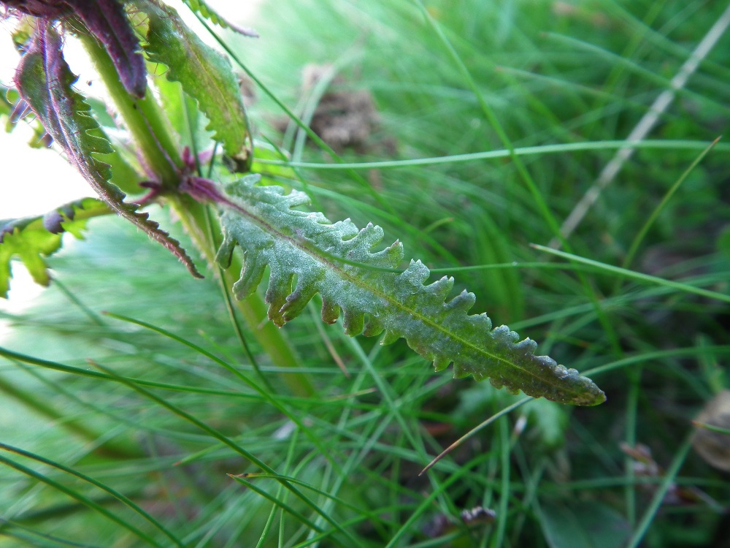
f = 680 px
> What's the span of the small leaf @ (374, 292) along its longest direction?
5.0 centimeters
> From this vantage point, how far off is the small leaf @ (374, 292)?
7.3 centimeters
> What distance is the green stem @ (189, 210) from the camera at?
8.8 centimeters
